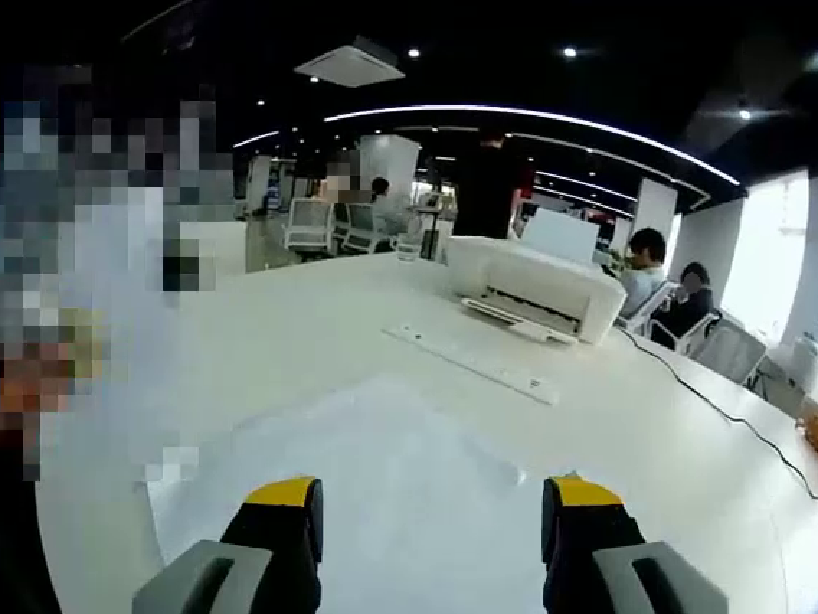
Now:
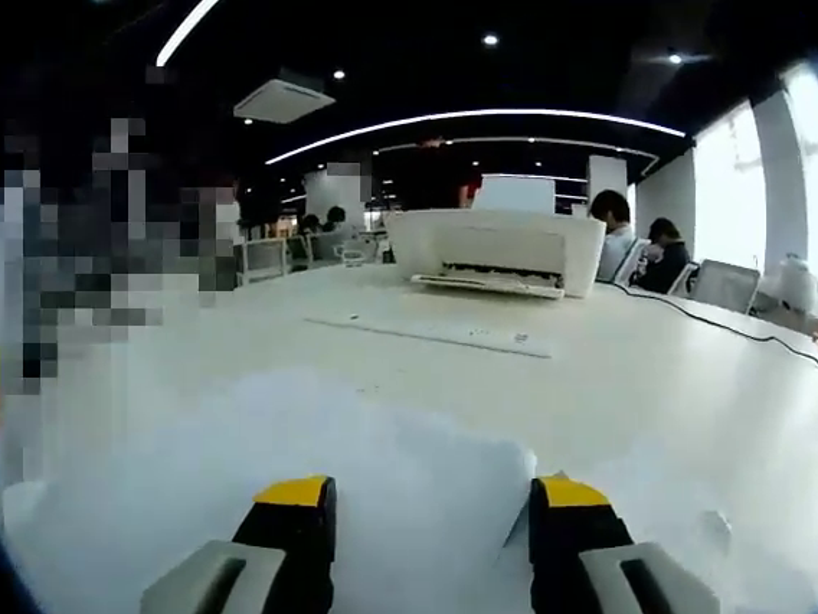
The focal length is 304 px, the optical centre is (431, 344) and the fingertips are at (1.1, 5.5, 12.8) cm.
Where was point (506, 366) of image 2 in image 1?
[518, 406]
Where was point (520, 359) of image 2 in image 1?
[530, 402]
